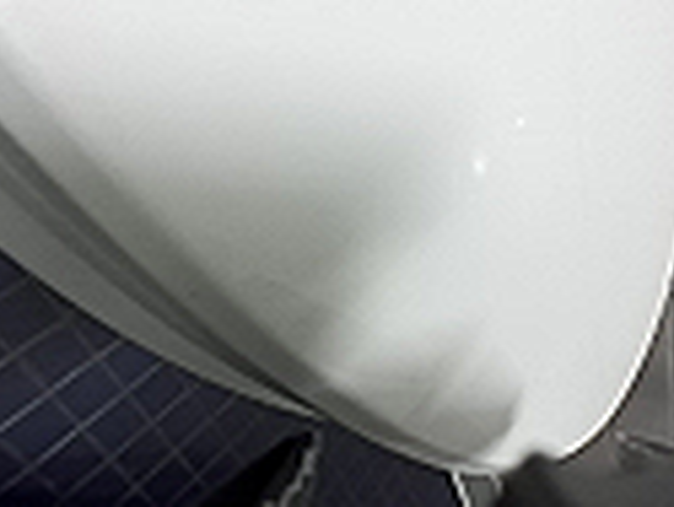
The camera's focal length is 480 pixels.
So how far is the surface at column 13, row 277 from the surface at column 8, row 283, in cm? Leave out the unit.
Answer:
0.6
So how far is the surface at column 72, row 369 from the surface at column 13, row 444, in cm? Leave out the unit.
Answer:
8.2
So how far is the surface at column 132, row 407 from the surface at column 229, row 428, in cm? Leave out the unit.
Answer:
13.4
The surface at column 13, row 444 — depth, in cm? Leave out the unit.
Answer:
47.6
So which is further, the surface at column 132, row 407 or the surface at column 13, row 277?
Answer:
surface at column 132, row 407
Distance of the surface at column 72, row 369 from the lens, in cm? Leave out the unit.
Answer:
50.8
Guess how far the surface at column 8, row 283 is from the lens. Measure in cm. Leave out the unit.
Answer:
46.8
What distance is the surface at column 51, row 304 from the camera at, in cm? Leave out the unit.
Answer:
49.2
